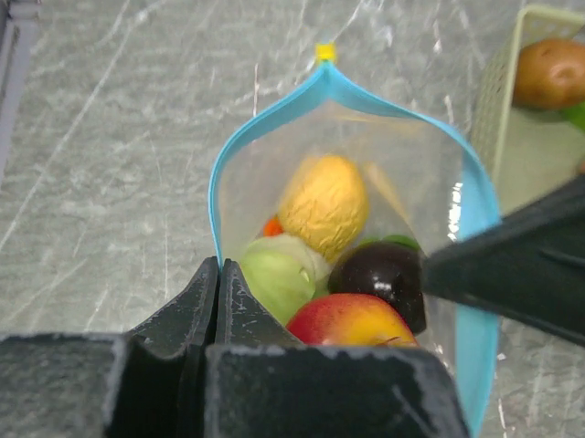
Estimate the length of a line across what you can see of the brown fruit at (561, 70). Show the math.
True size ≈ 6.6 cm
Edge pixels: (556, 109), (566, 39)
Size in pixels = sqrt((566 - 556)^2 + (109 - 39)^2) = 71 px
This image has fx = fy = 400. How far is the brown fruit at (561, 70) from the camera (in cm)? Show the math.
Depth = focal length * true size / size in pixels = 400 * 6.6 / 71 = 37.2 cm
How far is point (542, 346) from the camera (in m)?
0.370
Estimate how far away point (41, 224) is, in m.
0.415
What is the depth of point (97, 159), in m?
0.437
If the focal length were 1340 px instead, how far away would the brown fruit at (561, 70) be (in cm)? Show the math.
Depth = focal length * true size / size in pixels = 1340 * 6.6 / 71 = 124.6 cm
